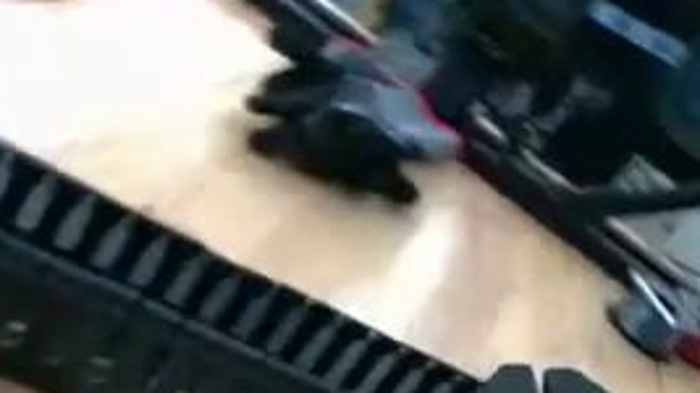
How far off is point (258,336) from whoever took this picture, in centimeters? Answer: 28 cm
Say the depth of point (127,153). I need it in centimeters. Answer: 42 cm
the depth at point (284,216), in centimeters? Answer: 44 cm
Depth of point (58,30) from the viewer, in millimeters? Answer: 476 mm
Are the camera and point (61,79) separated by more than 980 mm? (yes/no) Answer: no
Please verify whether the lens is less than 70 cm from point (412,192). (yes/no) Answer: yes
